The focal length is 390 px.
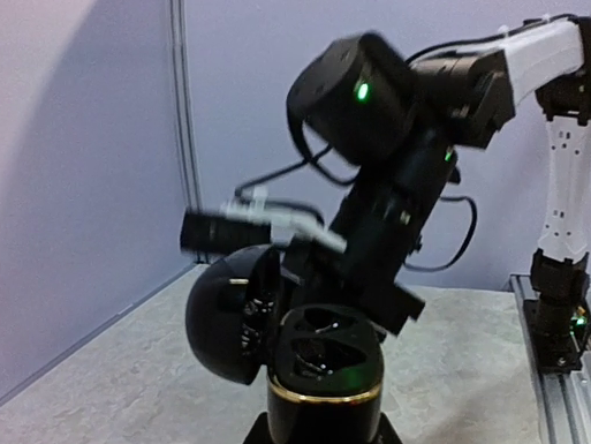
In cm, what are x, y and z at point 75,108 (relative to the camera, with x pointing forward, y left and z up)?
(61.3, 39.7, 20.2)

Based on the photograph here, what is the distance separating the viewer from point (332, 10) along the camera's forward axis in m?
0.699

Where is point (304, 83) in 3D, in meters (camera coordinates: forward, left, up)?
(0.233, -0.005, 0.086)

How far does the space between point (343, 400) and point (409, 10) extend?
74.7 cm

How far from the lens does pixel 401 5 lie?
2.114 feet

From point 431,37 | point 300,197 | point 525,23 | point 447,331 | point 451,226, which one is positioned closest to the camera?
point 525,23

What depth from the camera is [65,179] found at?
60.8 cm

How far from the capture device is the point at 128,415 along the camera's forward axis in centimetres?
44.3

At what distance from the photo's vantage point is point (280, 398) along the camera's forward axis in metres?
0.065

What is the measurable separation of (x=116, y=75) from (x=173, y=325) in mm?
495

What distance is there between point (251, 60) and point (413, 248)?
680mm

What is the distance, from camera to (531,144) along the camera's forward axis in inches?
25.00

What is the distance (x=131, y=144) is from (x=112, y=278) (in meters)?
0.274

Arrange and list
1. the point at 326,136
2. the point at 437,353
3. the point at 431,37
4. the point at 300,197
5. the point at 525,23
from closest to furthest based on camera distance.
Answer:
the point at 326,136, the point at 525,23, the point at 437,353, the point at 431,37, the point at 300,197

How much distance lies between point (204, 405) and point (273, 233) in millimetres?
349

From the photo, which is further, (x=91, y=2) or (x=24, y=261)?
(x=91, y=2)

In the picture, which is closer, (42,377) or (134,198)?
(42,377)

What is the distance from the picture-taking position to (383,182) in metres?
0.246

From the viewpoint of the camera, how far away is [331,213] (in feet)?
2.711

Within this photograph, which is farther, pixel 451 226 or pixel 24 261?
pixel 451 226

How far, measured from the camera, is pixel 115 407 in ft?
1.498

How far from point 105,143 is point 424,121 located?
2.105 feet

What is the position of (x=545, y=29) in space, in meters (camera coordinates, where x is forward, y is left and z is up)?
(0.306, -0.247, 0.196)
